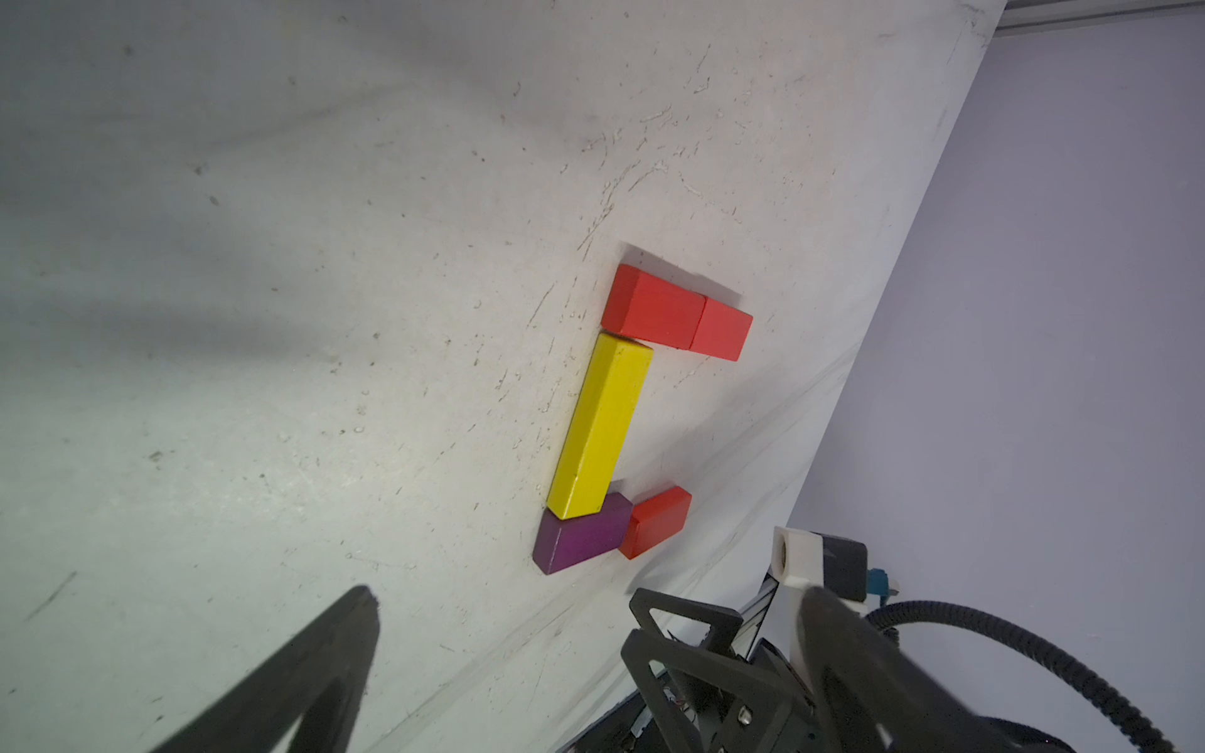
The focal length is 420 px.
The yellow block at <621, 359> length?
Options: 46 millimeters | 174 millimeters | 340 millimeters | 89 millimeters
89 millimeters
Tell me the distance from the viewpoint to the purple block at <575, 539>.
Options: 340 millimeters | 148 millimeters | 98 millimeters | 224 millimeters
224 millimeters
From this vantage point, how far off is the yellow block at <621, 359>?
Options: 652 millimeters | 111 millimeters | 200 millimeters | 361 millimeters
200 millimeters
